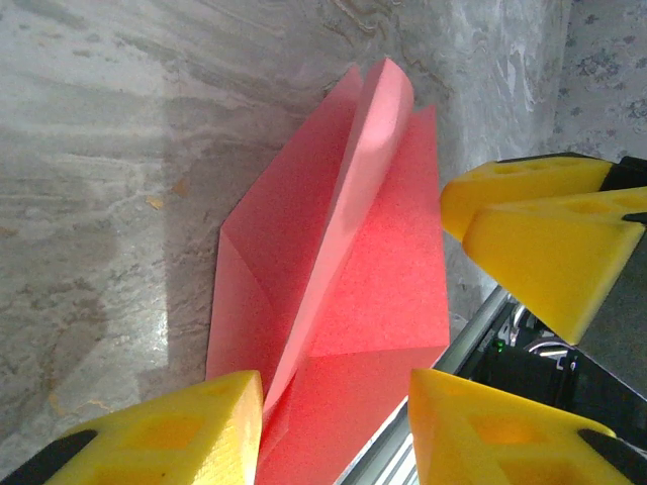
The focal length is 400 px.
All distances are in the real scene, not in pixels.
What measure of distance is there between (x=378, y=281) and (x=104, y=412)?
83 millimetres

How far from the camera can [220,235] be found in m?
0.12

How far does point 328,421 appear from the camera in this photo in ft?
0.39

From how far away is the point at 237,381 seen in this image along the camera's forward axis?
0.08m

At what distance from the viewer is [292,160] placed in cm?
12.9

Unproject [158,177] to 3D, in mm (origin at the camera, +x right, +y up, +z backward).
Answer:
(-42, 16, -98)

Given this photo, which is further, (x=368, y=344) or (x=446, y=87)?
(x=446, y=87)

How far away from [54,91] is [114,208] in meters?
0.03

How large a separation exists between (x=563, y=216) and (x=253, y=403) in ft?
0.29

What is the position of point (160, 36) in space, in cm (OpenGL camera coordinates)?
(-3.9, 4.8, -9.2)

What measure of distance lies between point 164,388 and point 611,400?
1.156 feet

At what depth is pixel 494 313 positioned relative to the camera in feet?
1.33

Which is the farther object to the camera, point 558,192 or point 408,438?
point 408,438

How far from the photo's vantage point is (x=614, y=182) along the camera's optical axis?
0.14 metres

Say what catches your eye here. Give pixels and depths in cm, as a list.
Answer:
- paper plane (354, 263): 12.8 cm

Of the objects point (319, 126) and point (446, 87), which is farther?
point (446, 87)

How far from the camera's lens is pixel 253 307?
0.381ft

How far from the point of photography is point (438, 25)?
202mm
